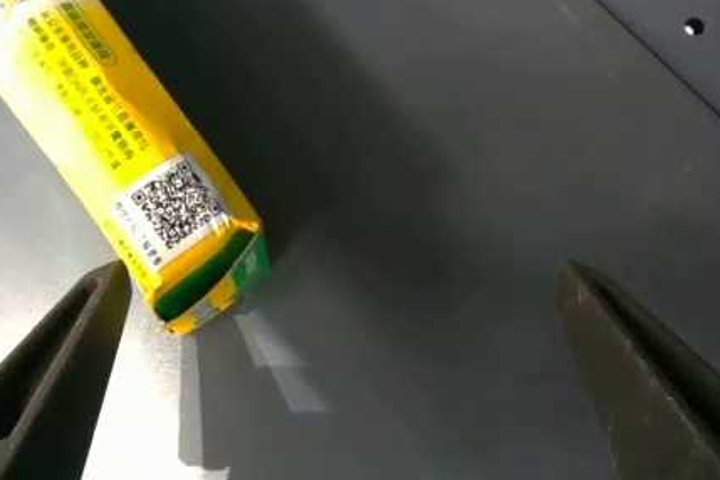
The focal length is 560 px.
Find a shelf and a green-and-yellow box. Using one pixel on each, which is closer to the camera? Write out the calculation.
Shelf: at (433, 198), depth ≈ 17.2 cm
Green-and-yellow box: at (123, 156), depth ≈ 12.8 cm
Comparison: 12.8 < 17.2
Closer to the camera: green-and-yellow box
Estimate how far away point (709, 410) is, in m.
0.08
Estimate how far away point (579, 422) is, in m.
0.16
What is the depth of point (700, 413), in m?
0.08
